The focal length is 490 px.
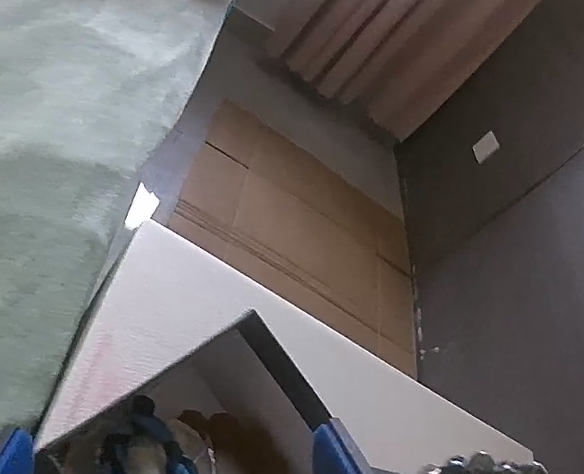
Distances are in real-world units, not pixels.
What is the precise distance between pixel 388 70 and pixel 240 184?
80.1 cm

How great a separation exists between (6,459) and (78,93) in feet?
0.973

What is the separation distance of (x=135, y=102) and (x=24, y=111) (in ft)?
0.323

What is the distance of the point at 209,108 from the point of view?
126.0 centimetres

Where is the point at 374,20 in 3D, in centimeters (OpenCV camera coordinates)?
(29.2, -68.9, 144.0)

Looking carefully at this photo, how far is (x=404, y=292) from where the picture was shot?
4.297ft

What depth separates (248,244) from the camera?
3.383 ft

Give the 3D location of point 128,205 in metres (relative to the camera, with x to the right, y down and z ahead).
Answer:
(-0.103, -0.021, 0.297)

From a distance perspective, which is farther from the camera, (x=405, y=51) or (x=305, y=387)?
(x=405, y=51)

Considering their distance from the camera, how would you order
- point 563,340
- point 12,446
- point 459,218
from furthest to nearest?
point 459,218 → point 563,340 → point 12,446

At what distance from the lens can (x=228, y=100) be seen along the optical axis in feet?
4.410

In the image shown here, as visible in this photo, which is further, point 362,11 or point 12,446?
point 362,11

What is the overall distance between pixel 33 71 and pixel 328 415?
0.299m

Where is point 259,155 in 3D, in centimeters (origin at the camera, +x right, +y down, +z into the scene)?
(-7.9, -21.2, 126.5)

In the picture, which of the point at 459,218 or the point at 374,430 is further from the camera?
the point at 459,218

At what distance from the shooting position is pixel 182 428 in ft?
0.643

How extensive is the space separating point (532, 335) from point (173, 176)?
0.829m

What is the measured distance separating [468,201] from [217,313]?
1.196 m

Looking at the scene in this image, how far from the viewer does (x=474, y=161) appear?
139.0cm

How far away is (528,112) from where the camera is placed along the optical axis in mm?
1264

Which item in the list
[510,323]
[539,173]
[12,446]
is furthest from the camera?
[539,173]

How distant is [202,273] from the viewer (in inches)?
11.44

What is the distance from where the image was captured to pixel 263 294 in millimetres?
313
